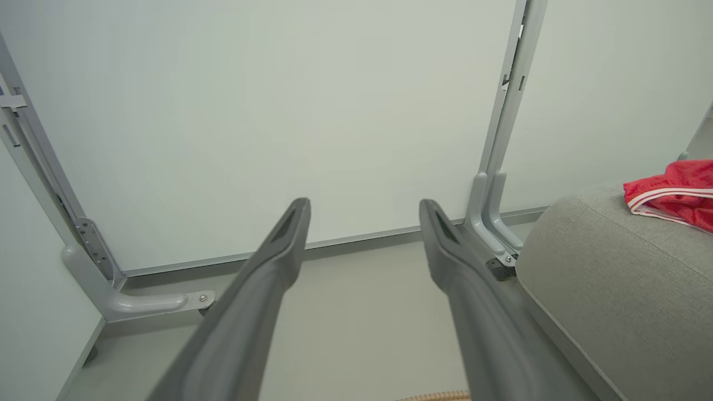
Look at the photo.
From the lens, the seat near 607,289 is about 0.404 m away.
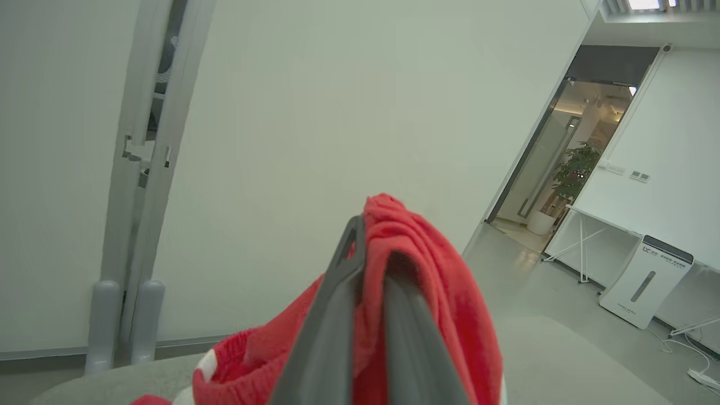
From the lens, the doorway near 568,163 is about 3.714 m away.
